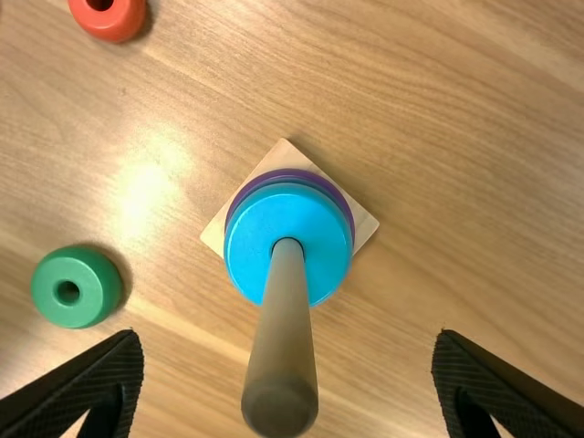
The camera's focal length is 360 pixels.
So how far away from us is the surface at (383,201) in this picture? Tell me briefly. That's 24.1 cm.
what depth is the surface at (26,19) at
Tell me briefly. Close to 22.6 cm.
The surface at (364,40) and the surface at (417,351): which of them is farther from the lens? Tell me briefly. That would be the surface at (417,351).
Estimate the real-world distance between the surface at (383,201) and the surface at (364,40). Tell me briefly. Around 10.4 cm, point to point.
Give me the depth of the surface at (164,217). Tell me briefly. Close to 24.6 cm.
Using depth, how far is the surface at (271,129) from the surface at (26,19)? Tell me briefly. Roughly 17.2 cm in a straight line.
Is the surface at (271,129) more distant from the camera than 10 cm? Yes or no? yes
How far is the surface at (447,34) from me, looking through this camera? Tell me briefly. Somewhere near 22.1 cm.
